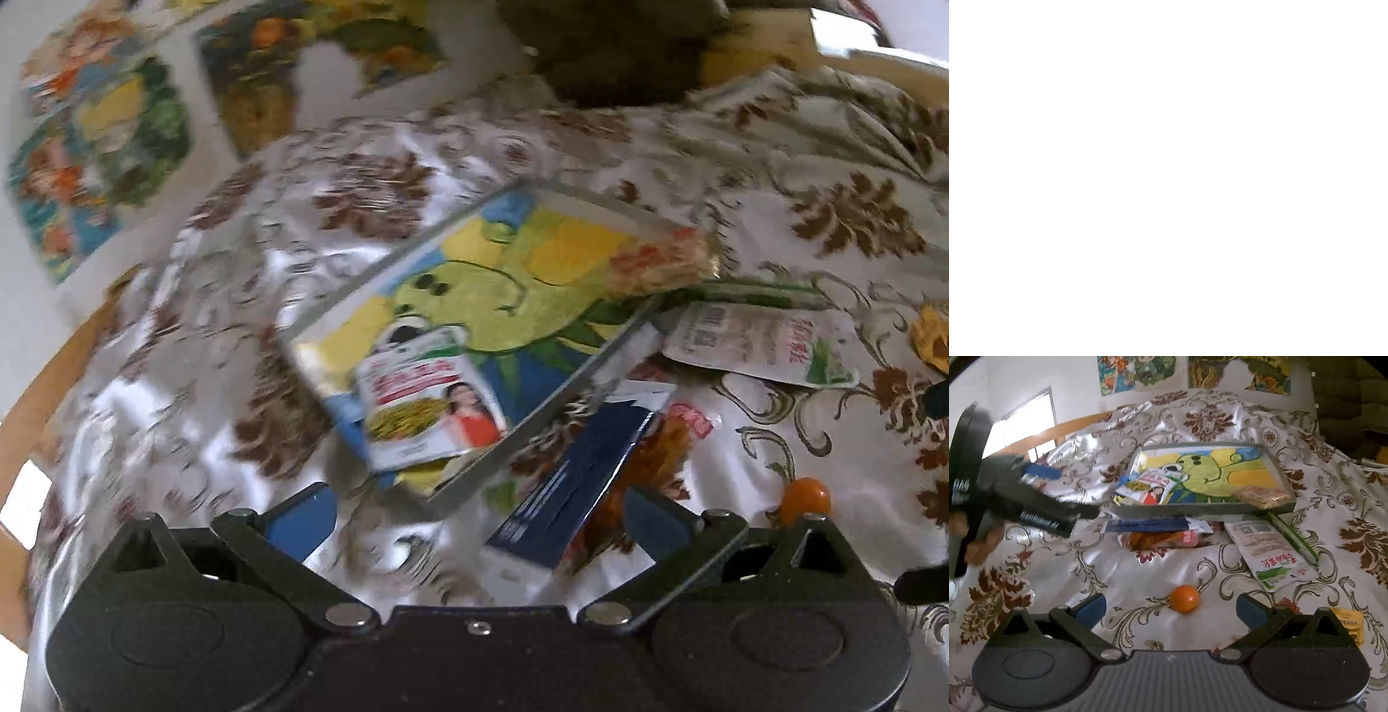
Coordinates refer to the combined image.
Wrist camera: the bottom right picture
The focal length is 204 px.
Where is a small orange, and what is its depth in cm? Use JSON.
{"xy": [1185, 598], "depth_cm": 23.4}
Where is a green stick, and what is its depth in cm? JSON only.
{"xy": [1294, 536], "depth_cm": 29.2}
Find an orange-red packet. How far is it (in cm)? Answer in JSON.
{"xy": [1160, 539], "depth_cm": 31.7}
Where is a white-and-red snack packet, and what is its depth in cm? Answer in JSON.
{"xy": [1149, 487], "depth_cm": 41.9}
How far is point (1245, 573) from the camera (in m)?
0.266
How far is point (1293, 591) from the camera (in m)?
0.217
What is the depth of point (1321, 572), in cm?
23.8
